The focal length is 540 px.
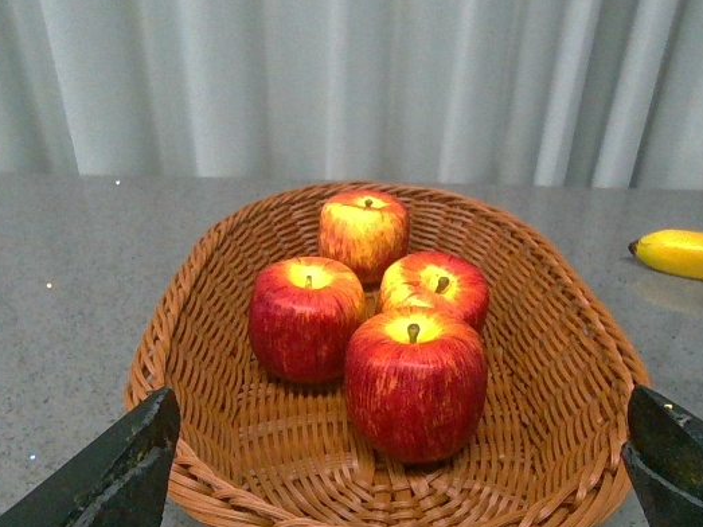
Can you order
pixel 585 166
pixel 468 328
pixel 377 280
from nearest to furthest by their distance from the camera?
pixel 468 328 < pixel 377 280 < pixel 585 166

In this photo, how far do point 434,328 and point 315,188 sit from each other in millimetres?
224

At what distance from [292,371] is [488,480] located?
11.5 centimetres

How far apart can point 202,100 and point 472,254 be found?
0.39 meters

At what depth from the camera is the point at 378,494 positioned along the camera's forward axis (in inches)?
9.71

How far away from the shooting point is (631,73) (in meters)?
0.62

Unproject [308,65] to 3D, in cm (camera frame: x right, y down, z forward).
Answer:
(-5.0, -22.9, 62.8)

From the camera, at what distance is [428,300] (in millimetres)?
295

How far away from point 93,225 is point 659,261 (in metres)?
0.53

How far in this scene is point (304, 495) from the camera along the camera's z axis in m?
0.24

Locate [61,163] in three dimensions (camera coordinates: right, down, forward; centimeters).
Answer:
(-37.7, -13.0, 69.3)

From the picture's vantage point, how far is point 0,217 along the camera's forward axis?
21.76 inches

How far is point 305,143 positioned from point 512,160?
263 mm

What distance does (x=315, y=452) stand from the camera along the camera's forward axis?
26.8 cm

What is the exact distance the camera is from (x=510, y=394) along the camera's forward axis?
311 millimetres

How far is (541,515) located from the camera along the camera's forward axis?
17.0 cm

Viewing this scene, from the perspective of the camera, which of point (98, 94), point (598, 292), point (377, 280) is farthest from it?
point (98, 94)

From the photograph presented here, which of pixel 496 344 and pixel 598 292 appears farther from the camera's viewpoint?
pixel 598 292

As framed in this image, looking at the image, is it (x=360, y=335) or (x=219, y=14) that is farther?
(x=219, y=14)

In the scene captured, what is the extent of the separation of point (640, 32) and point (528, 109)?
13.7cm

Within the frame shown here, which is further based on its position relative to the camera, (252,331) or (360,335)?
(252,331)

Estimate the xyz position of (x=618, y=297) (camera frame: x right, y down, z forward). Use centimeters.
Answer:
(21.7, 2.8, 43.4)

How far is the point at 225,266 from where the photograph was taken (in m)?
0.36
